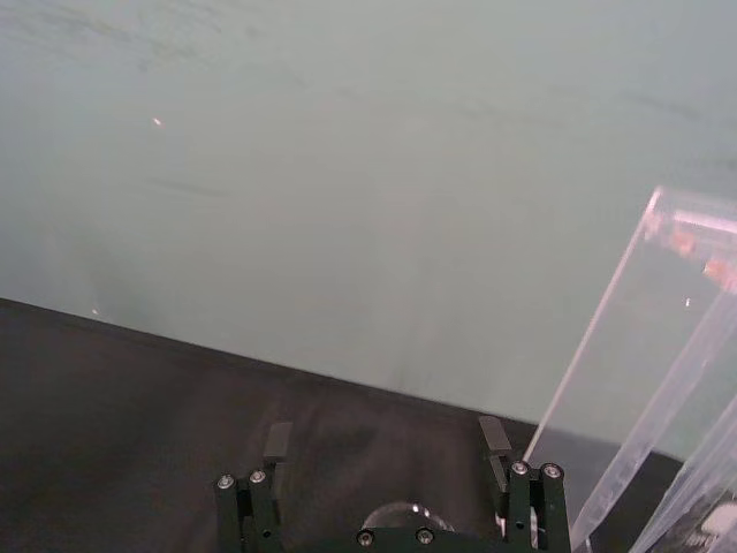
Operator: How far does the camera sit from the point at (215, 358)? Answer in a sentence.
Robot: The depth is 32.2 cm.
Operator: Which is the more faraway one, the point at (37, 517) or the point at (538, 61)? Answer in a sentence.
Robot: The point at (538, 61), it's more distant.
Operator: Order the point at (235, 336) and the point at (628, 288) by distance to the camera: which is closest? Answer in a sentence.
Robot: The point at (628, 288) is nearer the lens.
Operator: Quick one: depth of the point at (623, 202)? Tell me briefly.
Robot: Around 57.8 cm.
